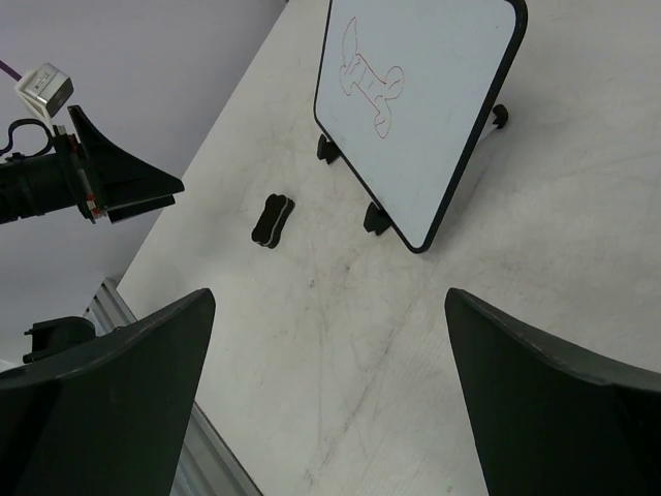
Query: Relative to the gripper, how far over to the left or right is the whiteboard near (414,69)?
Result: 7.1 centimeters right
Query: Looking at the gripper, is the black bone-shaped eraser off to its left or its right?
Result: Left
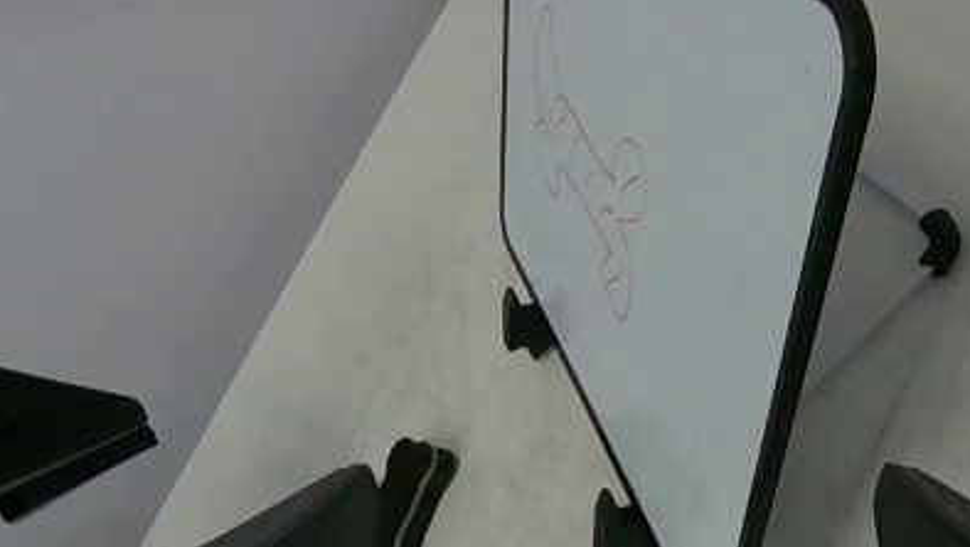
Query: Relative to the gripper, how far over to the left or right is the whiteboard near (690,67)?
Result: 1.8 centimeters right
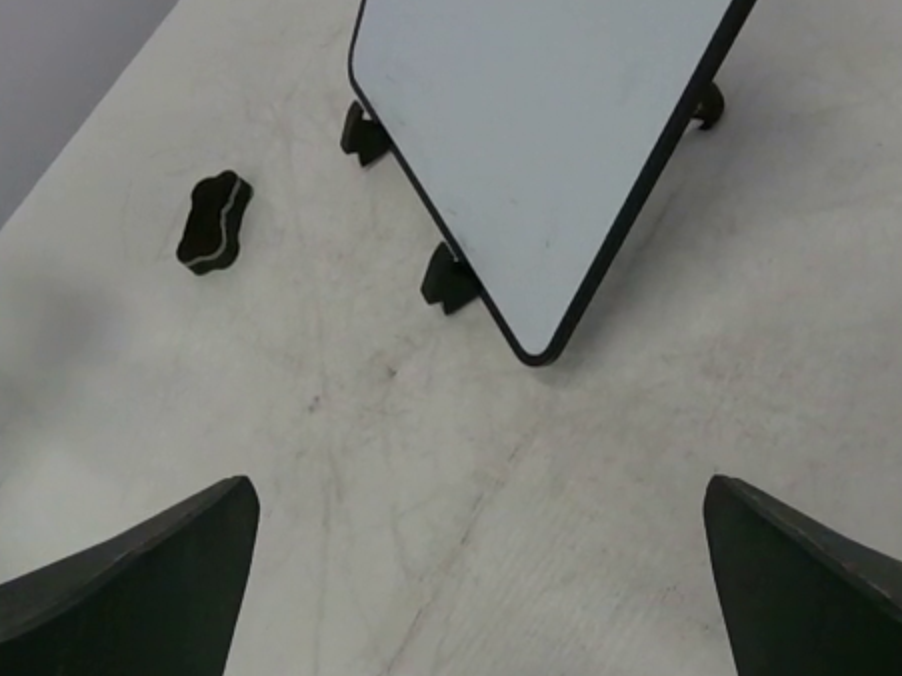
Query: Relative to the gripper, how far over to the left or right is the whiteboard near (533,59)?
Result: 2.2 centimeters right
